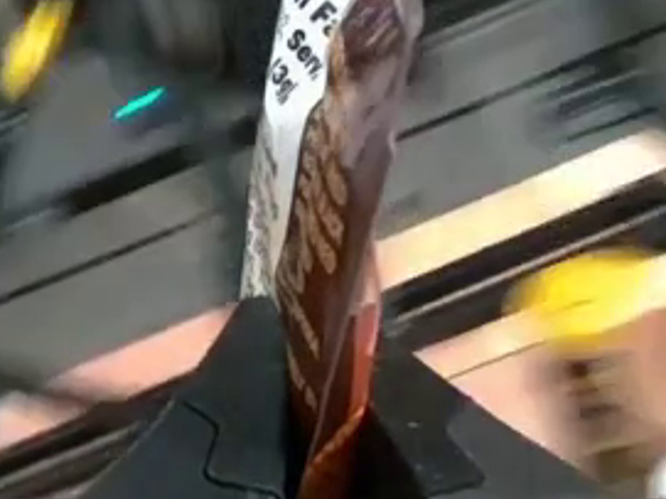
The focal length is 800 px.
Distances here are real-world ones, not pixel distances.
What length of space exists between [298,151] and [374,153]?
18 millimetres

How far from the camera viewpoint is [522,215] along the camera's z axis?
32.61 inches

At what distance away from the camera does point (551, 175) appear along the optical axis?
86.3 centimetres

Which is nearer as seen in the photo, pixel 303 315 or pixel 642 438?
pixel 303 315

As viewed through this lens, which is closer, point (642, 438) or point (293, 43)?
point (293, 43)

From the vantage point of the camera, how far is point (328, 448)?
0.079 m

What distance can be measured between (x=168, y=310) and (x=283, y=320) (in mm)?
2361

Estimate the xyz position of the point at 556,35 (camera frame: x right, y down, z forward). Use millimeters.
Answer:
(829, -810, 3087)

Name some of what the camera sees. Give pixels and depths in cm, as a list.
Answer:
- flat brown packet [335, 121]: 7.9 cm

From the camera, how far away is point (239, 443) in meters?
0.067

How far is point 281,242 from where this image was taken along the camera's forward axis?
0.096 meters

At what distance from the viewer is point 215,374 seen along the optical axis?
0.081 m

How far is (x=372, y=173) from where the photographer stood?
0.243 ft

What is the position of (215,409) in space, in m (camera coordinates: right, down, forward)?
(-0.011, 0.015, 0.073)

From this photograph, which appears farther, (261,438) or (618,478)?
(618,478)

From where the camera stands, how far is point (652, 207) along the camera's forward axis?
30.06 inches

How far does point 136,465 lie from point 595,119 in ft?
8.748

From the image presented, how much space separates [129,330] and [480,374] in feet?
6.113
